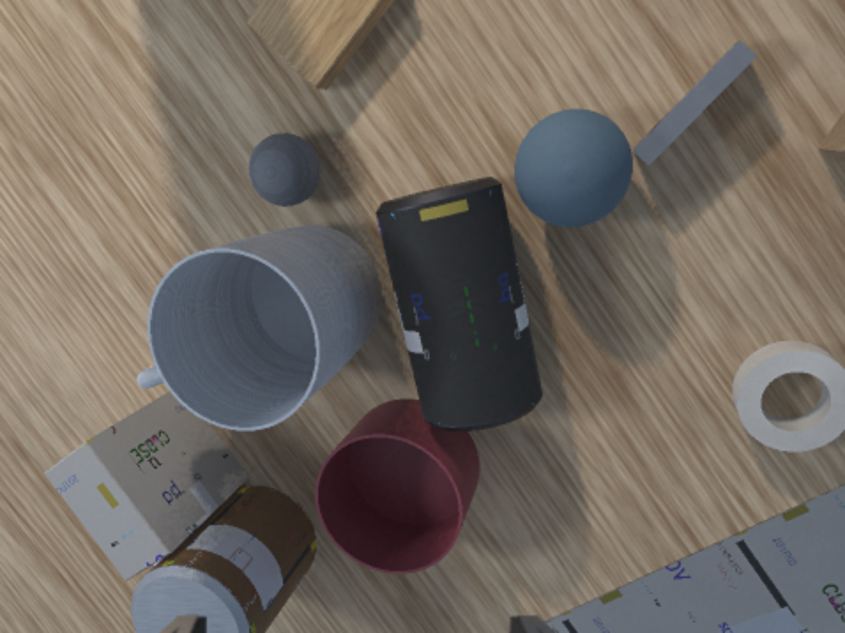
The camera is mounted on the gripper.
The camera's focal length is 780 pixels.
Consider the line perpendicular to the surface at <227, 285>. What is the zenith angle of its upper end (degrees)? 88 degrees
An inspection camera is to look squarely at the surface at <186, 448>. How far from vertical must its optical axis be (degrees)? 90 degrees
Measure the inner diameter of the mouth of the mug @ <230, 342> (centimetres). 9 cm
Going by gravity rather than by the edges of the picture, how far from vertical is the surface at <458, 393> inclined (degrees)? 84 degrees
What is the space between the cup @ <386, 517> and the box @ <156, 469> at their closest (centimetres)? 7 cm
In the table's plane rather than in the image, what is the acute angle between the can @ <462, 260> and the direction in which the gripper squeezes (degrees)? 75 degrees
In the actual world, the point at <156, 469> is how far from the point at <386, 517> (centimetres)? 14 cm
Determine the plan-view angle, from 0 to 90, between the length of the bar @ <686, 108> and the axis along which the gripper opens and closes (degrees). 50 degrees
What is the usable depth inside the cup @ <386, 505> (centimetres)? 5 cm
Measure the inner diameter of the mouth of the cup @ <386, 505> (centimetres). 8 cm
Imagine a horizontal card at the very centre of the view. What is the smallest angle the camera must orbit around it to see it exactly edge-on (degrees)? 71 degrees
